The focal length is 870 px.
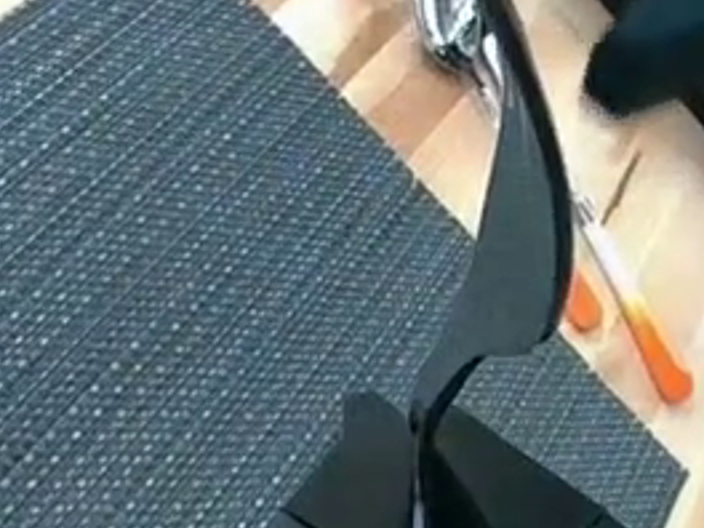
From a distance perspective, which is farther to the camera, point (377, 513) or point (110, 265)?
point (110, 265)

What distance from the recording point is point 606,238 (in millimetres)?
443

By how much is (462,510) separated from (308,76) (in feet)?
1.033

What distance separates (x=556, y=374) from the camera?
39.9 cm

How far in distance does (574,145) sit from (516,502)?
1.298 feet

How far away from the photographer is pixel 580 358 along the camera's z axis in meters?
0.409

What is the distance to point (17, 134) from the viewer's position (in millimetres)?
304

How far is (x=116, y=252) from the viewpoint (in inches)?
12.20

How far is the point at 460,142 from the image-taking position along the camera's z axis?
410mm

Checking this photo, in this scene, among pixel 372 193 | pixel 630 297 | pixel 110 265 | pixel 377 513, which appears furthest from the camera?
pixel 630 297

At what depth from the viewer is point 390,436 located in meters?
0.094

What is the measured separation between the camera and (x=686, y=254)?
1.549 ft

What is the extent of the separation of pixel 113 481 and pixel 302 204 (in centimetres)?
13.4

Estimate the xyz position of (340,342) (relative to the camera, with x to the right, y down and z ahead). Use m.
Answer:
(-0.005, 0.032, 0.346)

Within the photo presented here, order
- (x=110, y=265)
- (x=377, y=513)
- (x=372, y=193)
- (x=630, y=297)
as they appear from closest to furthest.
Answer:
(x=377, y=513) < (x=110, y=265) < (x=372, y=193) < (x=630, y=297)

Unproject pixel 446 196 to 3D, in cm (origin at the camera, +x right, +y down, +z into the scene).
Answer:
(4.3, -3.1, 39.6)

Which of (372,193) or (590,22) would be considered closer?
(372,193)

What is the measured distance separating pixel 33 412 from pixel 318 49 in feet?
0.649

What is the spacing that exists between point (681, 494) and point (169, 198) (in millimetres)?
283

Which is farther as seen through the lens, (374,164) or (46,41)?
(374,164)

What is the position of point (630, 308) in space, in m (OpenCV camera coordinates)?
(0.140, 0.022, 0.438)

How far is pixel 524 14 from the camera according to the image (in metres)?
0.458
